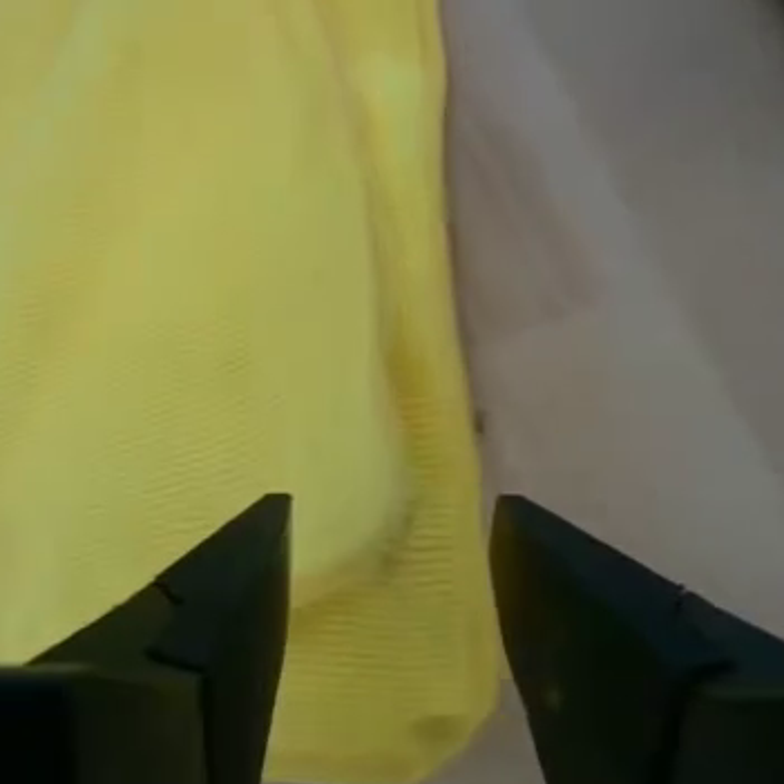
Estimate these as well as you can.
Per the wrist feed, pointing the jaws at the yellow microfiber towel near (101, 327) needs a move up.
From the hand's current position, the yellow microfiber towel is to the left.
